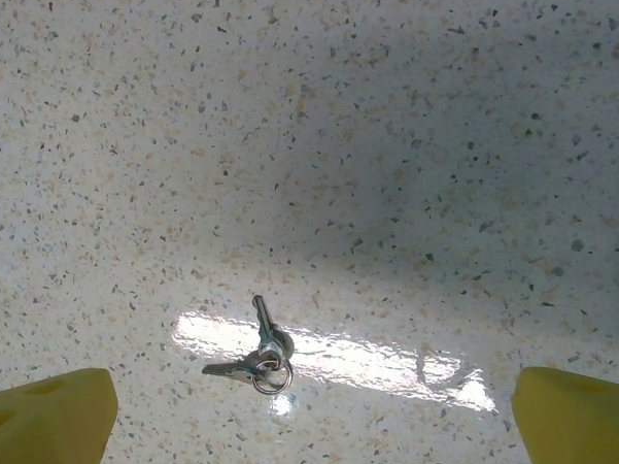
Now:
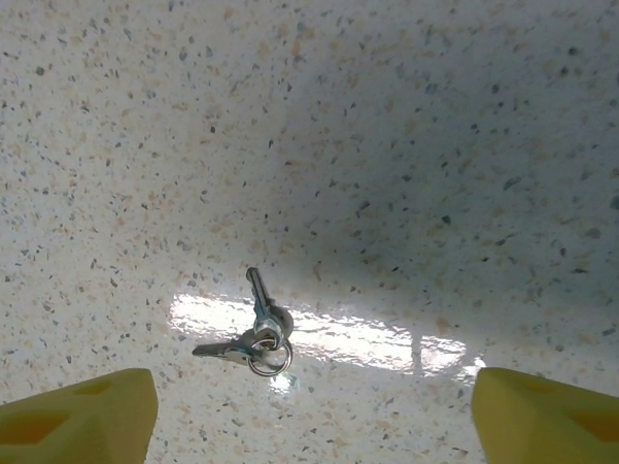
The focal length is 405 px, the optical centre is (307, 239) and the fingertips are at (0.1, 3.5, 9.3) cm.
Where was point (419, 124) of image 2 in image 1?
[406, 173]
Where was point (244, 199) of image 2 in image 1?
[252, 234]
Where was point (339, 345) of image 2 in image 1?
[334, 367]
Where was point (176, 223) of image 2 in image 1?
[191, 254]
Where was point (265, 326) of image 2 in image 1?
[269, 348]
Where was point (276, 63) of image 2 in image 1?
[282, 118]
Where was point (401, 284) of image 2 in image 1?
[390, 312]
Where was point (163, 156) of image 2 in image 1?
[181, 194]
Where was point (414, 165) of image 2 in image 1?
[401, 208]
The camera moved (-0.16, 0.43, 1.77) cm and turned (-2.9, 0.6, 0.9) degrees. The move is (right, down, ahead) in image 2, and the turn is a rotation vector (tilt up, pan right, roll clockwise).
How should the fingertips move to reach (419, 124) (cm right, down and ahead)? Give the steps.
Same point in image 1: (406, 173)
Lens distortion: small
Corrected for the turn = (406, 173) rotated by (2.9, -0.6, -0.9) degrees = (401, 150)
Shift in y = 150 - 124 = 26 px
Pixels from centre = 150 - 239 = -89 px
Depth = (focal length * move down - pixels from centre * move ahead) / shift = (405 * 0.43 - (-89) * 1.77) / 26 = (174.15 - (-157.53)) / 26 = 331.68 / 26 = 12.8 cm
Right of the camera = (x - centre x) * depth / focal length = (419 - 307) * 12.8 / 405 = 3.5 cm
Down from the camera = (y - centre y) * depth / focal length = (124 - 239) * 12.8 / 405 = -3.6 cm
From the fingertips = (right, down, depth) - fingertips = (3.5, -3.6, 12.8) - (0.1, 3.5, 9.3) = (3.4, -7.1, 3.5) cm
Between the fingers? no
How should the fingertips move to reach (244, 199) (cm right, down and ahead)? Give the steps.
Same point in image 1: (252, 234)
Lens distortion: small
Corrected for the turn = (252, 234) rotated by (2.9, -0.6, -0.9) degrees = (247, 214)
Shift in y = 214 - 199 = 15 px
Pixels from centre = 214 - 239 = -25 px
Depth = (focal length * move down - pixels from centre * move ahead) / shift = (405 * 0.43 - (-25) * 1.77) / 15 = (174.15 - (-44.25)) / 15 = 218.4 / 15 = 14.6 cm
Right of the camera = (x - centre x) * depth / focal length = (244 - 307) * 14.6 / 405 = -2.3 cm
Down from the camera = (y - centre y) * depth / focal length = (199 - 239) * 14.6 / 405 = -1.4 cm
From the fingertips = (right, down, depth) - fingertips = (-2.3, -1.4, 14.6) - (0.1, 3.5, 9.3) = (-2.4, -4.9, 5.3) cm
Between the fingers? no
